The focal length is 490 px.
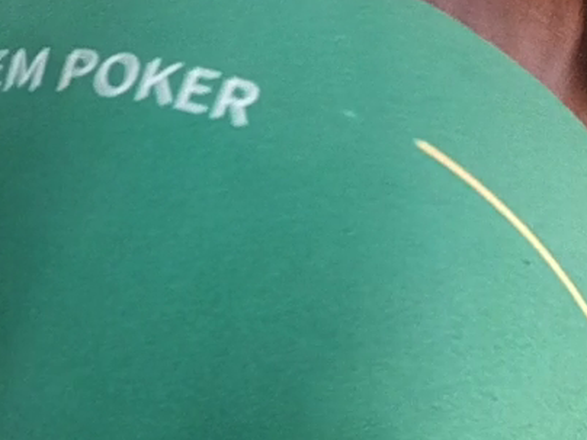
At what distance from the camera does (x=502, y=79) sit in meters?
0.115

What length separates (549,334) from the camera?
0.340 ft

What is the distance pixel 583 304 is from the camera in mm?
106

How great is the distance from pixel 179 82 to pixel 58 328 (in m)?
0.061

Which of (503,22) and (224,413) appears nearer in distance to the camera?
(224,413)

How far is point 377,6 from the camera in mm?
115

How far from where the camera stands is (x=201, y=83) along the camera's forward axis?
4.21 inches

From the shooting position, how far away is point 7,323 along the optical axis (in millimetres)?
93

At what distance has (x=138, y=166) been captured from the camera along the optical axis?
10.2cm

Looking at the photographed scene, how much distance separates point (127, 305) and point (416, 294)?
6.1cm

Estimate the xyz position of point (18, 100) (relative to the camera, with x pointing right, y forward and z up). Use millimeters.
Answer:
(-65, 103, 30)

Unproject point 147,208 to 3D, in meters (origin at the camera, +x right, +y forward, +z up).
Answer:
(-0.031, 0.101, 0.003)

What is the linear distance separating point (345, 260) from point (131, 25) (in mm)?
75

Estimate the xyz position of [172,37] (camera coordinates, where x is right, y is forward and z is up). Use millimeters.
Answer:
(-28, 109, 44)

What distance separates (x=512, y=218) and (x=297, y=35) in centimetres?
6.6

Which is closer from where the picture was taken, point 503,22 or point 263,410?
point 263,410

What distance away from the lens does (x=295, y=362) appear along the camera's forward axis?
0.097 metres

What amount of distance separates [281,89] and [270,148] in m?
0.015

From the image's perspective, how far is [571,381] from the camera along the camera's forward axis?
4.01 inches

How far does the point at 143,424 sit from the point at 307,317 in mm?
41
